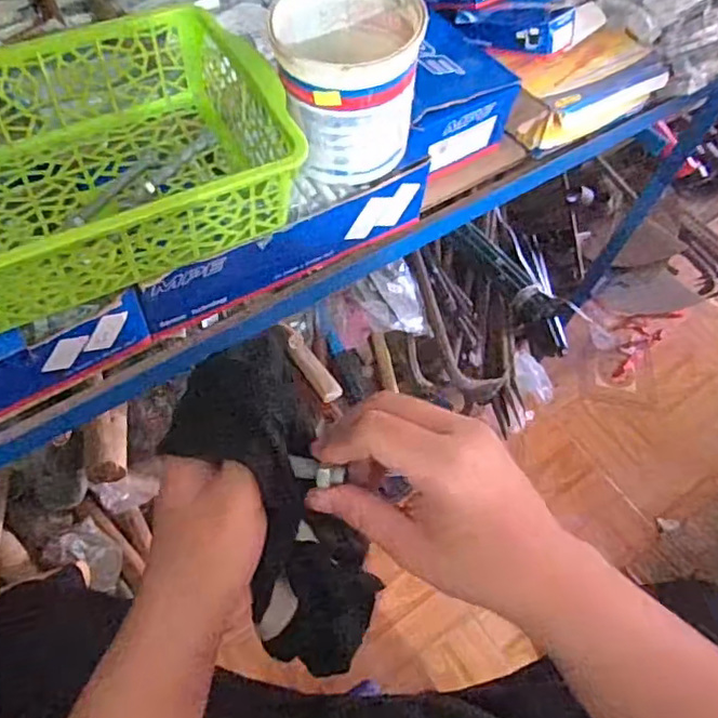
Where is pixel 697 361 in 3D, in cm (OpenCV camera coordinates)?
(77.5, 0.2, 151.6)

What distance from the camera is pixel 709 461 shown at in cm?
143.7

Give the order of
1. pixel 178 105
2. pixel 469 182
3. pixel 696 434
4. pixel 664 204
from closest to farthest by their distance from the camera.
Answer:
pixel 178 105 < pixel 469 182 < pixel 664 204 < pixel 696 434

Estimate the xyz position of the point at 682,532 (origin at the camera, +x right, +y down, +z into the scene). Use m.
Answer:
(0.612, 0.327, 1.269)

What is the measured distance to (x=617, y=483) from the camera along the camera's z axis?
1.329 meters

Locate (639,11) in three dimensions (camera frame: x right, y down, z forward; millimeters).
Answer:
(316, -396, 722)

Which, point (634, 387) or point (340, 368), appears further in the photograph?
point (634, 387)

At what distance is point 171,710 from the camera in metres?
0.333

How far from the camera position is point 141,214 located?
40.3 centimetres

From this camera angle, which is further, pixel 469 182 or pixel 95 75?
pixel 469 182

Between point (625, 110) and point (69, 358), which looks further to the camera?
point (625, 110)

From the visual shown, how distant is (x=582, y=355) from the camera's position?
1467 millimetres

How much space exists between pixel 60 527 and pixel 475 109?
0.810 meters

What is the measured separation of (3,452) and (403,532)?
37.9cm

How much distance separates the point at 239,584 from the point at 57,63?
1.444 ft

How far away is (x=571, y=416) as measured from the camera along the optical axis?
1364 mm

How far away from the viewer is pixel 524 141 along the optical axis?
27.81 inches

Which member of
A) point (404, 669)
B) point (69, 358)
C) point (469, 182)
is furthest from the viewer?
point (404, 669)

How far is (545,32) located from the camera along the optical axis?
65.6cm

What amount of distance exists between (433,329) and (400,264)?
14.0 cm

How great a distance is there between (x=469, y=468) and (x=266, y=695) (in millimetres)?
369

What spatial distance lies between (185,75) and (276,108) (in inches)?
6.49

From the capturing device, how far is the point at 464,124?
626 millimetres
